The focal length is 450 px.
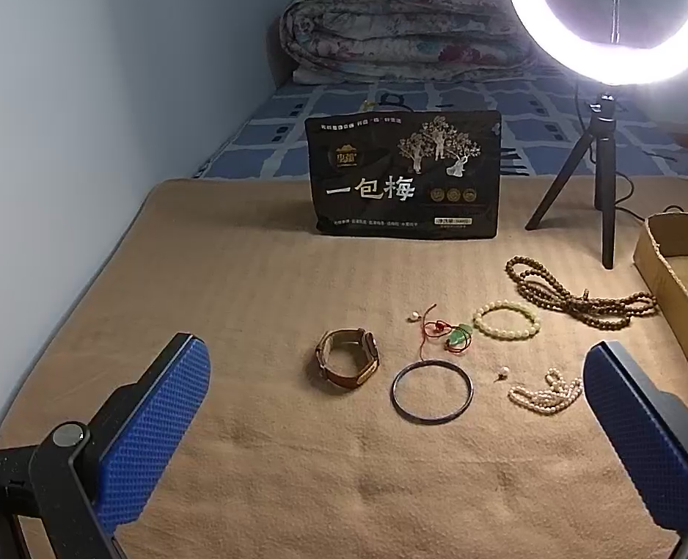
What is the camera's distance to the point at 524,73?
118.2 cm

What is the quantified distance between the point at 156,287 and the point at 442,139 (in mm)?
394

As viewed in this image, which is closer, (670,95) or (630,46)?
(630,46)

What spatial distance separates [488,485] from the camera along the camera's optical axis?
0.311 meters

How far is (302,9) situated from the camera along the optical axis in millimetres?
1036

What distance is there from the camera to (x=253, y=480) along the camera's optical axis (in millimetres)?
337

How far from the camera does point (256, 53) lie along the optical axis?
103.7 cm

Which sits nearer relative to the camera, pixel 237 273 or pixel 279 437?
pixel 279 437

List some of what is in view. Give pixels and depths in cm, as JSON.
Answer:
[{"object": "tan blanket", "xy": [361, 512], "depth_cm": 31.0}]

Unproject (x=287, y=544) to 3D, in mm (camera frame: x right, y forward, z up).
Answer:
(-46, 293, -198)

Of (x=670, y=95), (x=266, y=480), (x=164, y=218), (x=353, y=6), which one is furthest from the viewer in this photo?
(x=670, y=95)

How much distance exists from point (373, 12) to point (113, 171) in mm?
823

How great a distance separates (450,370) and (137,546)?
317 mm

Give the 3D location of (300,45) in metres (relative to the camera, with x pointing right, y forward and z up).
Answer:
(-0.130, 1.102, 0.623)

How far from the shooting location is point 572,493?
11.38 inches

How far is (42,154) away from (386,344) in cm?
45.4

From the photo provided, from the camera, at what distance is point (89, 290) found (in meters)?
0.533

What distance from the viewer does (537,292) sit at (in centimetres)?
46.3
